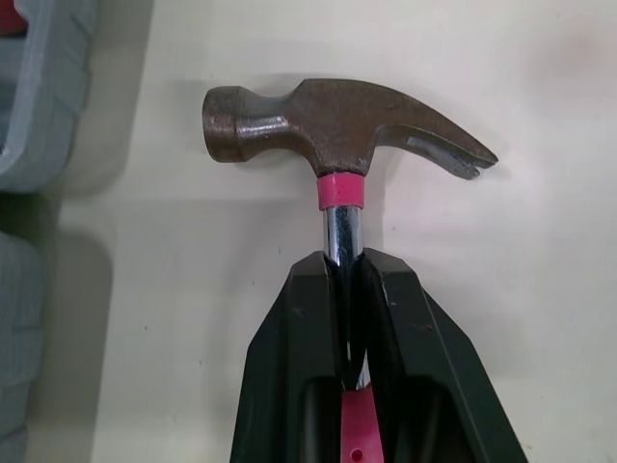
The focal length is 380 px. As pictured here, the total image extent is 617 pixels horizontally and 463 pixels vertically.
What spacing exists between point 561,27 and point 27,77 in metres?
0.154

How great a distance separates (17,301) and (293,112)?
86mm

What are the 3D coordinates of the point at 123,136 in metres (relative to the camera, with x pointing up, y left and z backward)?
(0.032, 0.056, -0.117)

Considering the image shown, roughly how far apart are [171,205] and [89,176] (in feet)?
0.091

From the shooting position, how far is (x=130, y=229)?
0.369 ft

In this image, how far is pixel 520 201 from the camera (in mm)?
109

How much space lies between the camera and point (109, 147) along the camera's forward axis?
116 millimetres

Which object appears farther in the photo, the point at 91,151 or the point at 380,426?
the point at 91,151

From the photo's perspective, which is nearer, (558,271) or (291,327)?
(291,327)

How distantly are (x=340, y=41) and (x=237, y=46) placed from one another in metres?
0.033

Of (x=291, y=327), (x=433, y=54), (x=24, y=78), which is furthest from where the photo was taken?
(x=433, y=54)

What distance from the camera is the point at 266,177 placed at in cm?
11.4

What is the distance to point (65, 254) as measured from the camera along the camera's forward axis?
0.112 meters

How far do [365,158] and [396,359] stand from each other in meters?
0.053

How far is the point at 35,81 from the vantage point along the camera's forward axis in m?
0.096

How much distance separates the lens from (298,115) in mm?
98

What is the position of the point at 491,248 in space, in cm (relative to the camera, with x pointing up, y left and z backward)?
(-0.3, -5.4, -10.8)

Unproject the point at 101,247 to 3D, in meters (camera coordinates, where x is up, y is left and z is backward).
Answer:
(-0.002, 0.060, -0.112)

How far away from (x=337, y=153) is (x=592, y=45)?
9.1 cm

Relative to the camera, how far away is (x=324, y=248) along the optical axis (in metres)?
0.097

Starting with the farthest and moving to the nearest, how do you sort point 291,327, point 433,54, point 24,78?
point 433,54 > point 24,78 > point 291,327

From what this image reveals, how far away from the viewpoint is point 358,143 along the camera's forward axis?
97mm

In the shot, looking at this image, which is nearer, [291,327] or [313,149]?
[291,327]
